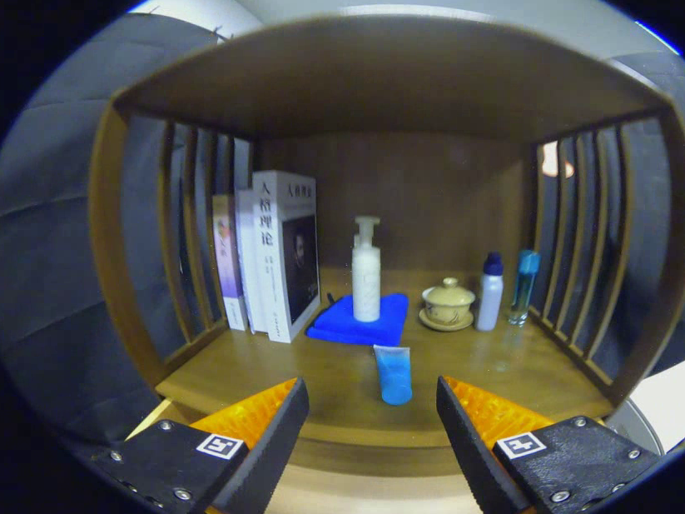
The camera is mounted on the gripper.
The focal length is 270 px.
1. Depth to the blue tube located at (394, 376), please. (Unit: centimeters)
24.9 centimeters
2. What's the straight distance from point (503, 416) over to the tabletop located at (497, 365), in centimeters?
25.0 centimeters
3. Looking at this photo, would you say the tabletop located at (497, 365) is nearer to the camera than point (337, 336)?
Yes
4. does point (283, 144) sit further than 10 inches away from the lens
Yes
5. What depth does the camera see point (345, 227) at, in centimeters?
49.6 centimeters
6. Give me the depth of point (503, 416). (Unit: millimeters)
81 millimeters
